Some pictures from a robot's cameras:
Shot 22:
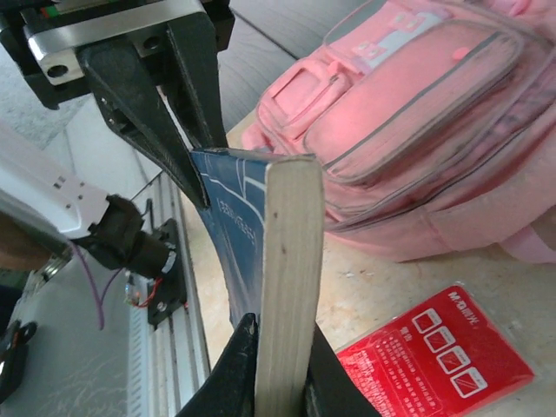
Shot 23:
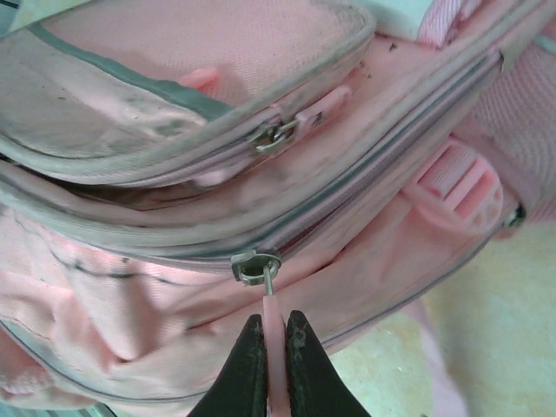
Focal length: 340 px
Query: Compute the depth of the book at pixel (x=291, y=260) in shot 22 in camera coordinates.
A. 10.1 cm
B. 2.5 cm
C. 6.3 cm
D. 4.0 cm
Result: C
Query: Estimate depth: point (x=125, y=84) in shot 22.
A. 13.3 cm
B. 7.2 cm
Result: A
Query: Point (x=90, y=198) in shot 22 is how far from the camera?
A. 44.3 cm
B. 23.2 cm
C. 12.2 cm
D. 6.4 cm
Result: A
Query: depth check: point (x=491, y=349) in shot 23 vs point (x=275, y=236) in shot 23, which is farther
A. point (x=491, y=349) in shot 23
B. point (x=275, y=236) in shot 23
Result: A
